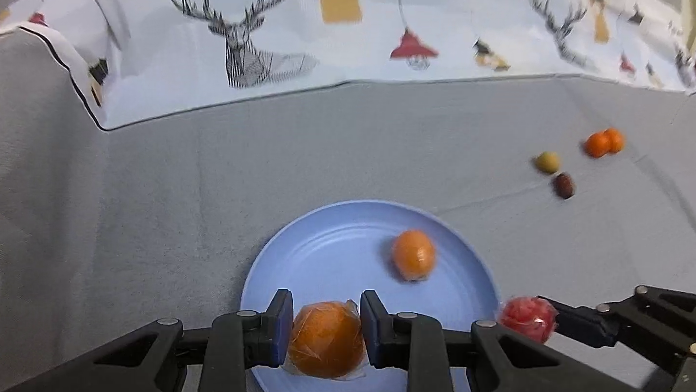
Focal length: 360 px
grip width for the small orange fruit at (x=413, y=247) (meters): 0.035
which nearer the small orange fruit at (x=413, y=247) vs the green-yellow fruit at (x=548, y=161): small orange fruit
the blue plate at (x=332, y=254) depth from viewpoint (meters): 0.292
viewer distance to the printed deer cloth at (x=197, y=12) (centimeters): 42.5
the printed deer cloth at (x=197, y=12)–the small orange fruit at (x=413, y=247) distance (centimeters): 42.1
